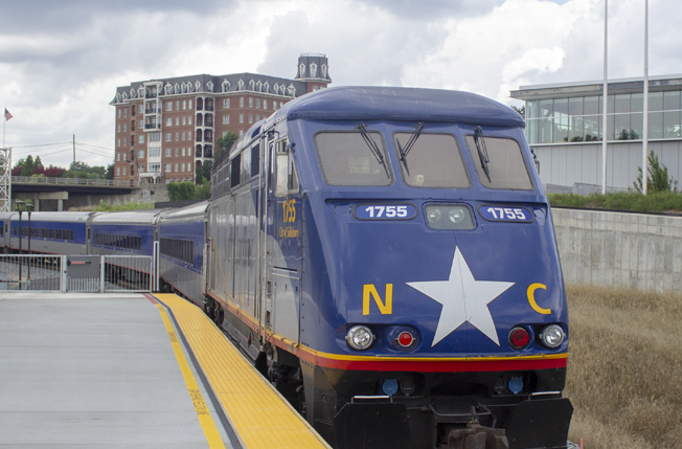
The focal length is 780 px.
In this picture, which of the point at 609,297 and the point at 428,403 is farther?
the point at 609,297

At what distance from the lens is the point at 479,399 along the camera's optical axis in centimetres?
654

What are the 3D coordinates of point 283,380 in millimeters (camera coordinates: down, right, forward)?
(1768, -646, 8811)

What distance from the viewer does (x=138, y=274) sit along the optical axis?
2964cm

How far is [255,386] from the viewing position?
8877 mm

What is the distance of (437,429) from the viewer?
20.9ft

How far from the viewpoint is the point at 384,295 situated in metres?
6.29

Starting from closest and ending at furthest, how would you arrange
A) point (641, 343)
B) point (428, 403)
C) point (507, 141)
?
point (428, 403)
point (507, 141)
point (641, 343)

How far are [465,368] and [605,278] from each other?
26056 millimetres

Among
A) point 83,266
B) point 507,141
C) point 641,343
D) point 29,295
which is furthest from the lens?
point 83,266

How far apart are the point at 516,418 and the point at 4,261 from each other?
100 ft

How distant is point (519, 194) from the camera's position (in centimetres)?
717

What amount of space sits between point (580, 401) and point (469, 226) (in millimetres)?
8662

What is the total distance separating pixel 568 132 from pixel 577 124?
712mm

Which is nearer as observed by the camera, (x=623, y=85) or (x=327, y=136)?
(x=327, y=136)

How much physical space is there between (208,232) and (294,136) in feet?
29.3

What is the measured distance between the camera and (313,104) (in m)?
7.46

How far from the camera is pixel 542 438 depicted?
6.54 meters

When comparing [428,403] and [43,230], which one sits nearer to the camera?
[428,403]

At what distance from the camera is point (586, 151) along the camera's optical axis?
4455 cm

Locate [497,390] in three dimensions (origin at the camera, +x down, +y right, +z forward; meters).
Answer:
(1.42, 1.34, 6.61)

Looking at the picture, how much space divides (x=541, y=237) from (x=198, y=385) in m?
4.47

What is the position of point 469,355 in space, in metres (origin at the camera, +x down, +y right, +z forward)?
(1.06, 1.04, 6.30)
